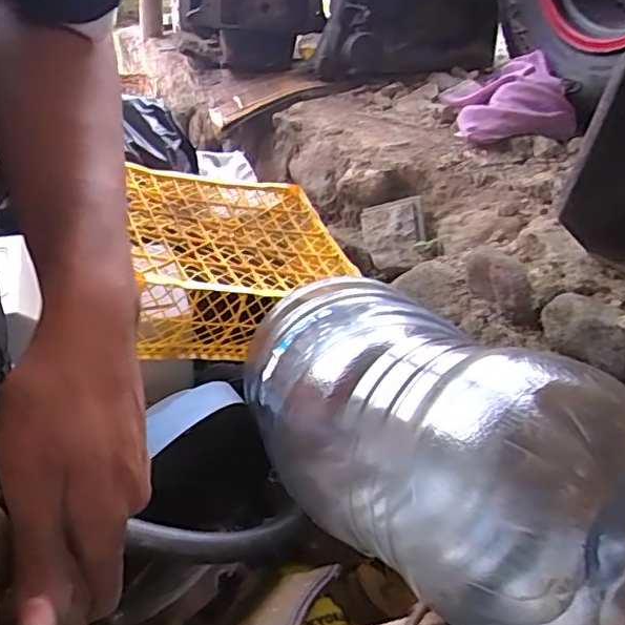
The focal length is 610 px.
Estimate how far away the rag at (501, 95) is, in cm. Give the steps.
Edge pixels: (440, 103), (571, 103)
True size ≈ 25.1 cm
Apparent size = 571 - 440 = 131 px
Distance = focal length · true size / apparent size = 610 · 25.1 / 131 = 116.9 cm
